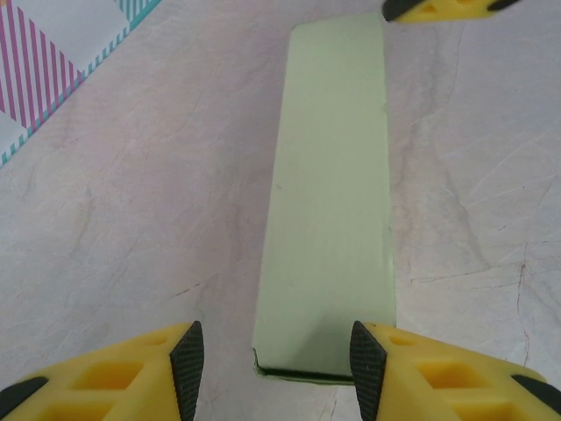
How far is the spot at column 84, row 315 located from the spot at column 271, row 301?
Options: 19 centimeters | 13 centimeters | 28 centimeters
19 centimeters
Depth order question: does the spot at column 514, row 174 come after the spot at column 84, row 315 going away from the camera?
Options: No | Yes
No
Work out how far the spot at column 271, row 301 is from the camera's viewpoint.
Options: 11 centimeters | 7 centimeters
11 centimeters
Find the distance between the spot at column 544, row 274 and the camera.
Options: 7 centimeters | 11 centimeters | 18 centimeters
18 centimeters
